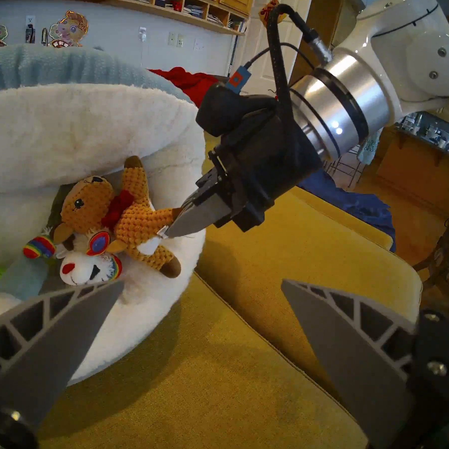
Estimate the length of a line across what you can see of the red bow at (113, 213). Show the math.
True span: about 5.0 cm
Edge pixels: (104, 226), (129, 192)
Apparent span = sqrt((129 - 104)^2 + (226 - 192)^2) = 42 px
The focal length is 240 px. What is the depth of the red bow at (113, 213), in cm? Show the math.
Distance = focal length * true span / apparent span = 240 * 5.0 / 42 = 28.6 cm
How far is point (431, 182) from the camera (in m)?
3.088
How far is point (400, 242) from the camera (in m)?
2.243
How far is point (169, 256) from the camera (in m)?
0.291
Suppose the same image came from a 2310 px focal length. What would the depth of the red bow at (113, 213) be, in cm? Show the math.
Distance = focal length * true span / apparent span = 2310 * 5.0 / 42 = 275.0 cm
